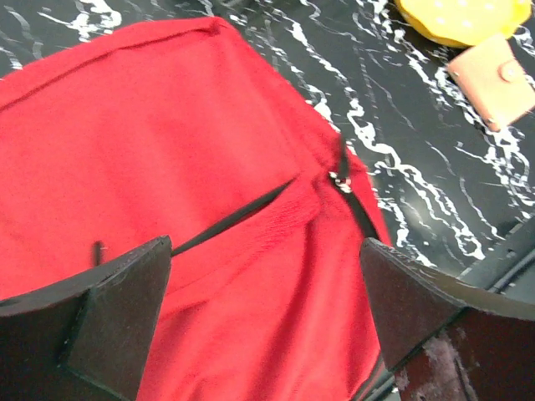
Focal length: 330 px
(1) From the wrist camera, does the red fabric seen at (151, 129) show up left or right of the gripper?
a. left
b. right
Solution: a
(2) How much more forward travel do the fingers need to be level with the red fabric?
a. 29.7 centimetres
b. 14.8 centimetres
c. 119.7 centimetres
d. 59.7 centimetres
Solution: b
